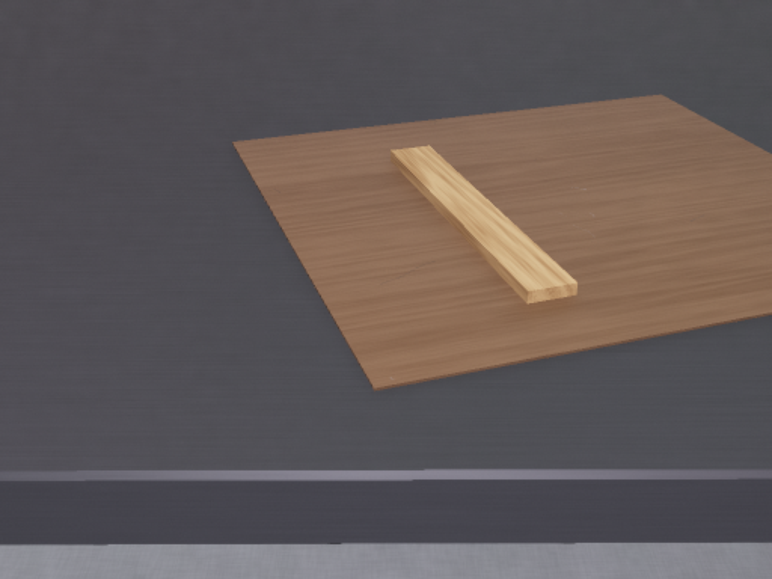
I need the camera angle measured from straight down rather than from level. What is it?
61°.

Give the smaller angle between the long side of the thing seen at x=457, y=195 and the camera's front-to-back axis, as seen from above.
20°.

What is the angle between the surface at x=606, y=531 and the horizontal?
90°.

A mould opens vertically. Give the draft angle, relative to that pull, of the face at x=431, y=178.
89°.

